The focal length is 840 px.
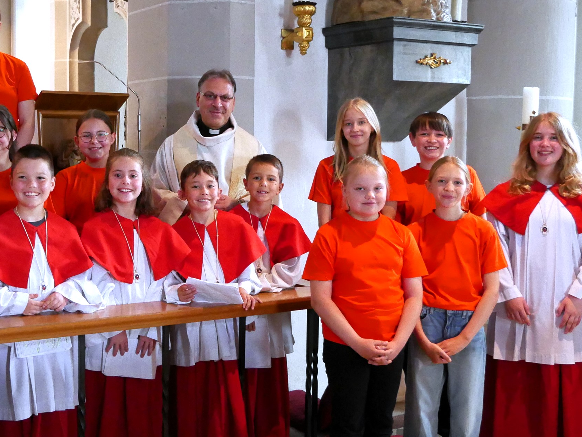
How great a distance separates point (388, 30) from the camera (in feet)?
15.4

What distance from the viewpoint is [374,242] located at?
9.89ft

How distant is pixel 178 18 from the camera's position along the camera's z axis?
15.1 ft

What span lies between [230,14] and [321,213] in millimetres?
1456

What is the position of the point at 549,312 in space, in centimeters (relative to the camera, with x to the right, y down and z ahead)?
(103, 38, 353)

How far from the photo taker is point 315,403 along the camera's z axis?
149 inches

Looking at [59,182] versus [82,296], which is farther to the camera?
[59,182]

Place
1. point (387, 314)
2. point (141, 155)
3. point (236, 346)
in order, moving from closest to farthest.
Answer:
point (387, 314) → point (236, 346) → point (141, 155)

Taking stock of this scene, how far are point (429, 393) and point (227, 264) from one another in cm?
95

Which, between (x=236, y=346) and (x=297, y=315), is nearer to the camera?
(x=236, y=346)

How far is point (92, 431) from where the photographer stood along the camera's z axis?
334cm

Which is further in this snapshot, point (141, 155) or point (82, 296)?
point (141, 155)

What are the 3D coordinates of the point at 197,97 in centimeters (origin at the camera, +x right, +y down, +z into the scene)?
(-45, -58, 402)

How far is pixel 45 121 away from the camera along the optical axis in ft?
13.5

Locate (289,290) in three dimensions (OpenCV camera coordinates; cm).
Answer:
(-1, 30, 352)

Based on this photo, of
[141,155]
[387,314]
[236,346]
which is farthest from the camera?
[141,155]

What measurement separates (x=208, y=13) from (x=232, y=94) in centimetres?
92

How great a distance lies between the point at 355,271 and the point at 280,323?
806 millimetres

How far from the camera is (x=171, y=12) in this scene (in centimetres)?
460

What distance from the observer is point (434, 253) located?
3.27m

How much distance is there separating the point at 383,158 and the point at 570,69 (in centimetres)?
293

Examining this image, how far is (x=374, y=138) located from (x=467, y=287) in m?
0.76

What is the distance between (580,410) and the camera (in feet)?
11.6
